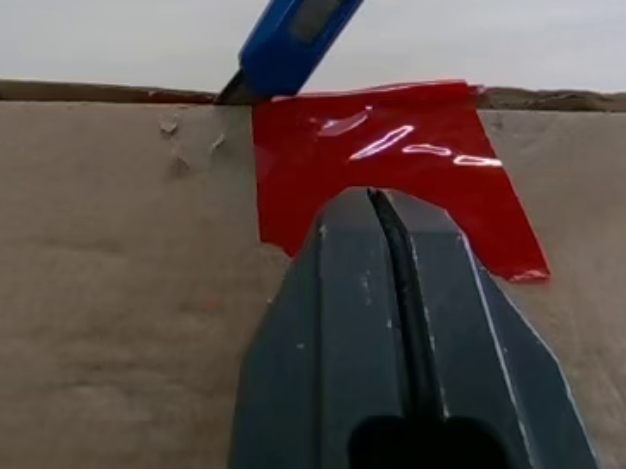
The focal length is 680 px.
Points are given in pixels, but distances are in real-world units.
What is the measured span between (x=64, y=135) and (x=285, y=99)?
4.3 cm

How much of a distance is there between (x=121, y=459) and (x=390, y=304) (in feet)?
0.13

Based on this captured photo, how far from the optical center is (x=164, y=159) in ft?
0.40

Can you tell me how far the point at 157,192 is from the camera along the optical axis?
11.6 cm

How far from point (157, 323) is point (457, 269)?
0.05 meters

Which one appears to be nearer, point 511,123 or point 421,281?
point 421,281

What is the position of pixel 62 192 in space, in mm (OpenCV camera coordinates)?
(-42, -7, 116)

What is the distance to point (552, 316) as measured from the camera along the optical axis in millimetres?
104

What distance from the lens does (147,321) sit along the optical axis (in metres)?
0.10

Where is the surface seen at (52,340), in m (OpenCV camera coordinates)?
(-0.036, 0.015, 0.096)

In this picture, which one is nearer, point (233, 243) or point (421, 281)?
point (421, 281)

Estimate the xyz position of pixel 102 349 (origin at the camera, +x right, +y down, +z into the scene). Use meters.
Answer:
(-0.029, 0.016, 0.095)

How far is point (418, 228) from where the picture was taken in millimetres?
80

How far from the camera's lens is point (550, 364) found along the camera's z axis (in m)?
0.07

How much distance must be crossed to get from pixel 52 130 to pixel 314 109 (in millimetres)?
50

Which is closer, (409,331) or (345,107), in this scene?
(409,331)

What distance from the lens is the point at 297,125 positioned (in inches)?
5.15

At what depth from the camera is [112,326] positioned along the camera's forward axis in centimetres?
9.8

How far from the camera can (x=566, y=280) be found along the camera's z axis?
0.359ft
